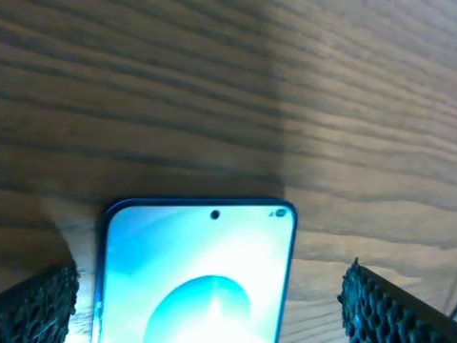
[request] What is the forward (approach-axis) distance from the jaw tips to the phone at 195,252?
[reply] 0.5 inches.
